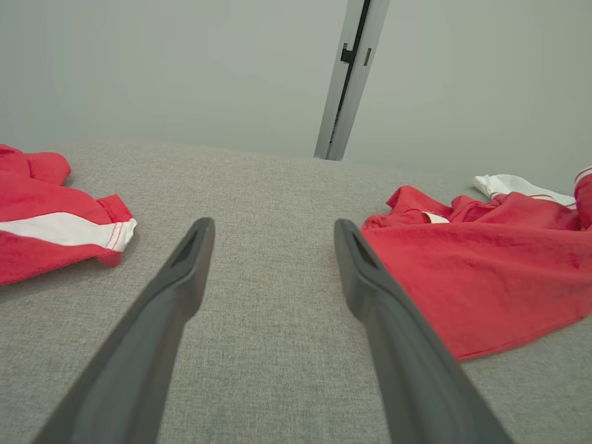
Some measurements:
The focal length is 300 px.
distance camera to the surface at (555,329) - 24 centimetres
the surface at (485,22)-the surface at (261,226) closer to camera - the surface at (261,226)
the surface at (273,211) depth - 30 centimetres
